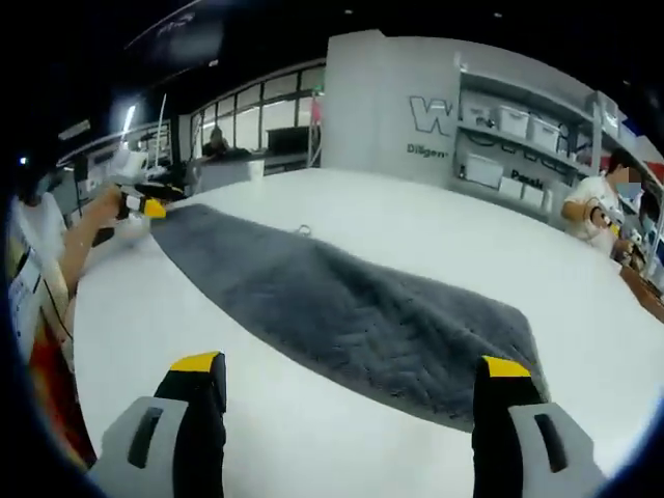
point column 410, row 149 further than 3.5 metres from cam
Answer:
nope
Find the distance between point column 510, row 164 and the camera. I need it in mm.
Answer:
1786
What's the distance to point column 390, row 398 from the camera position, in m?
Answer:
0.131
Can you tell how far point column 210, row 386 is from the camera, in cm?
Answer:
6.7
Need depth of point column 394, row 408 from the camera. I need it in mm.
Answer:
128
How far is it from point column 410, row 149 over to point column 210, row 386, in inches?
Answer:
109.9
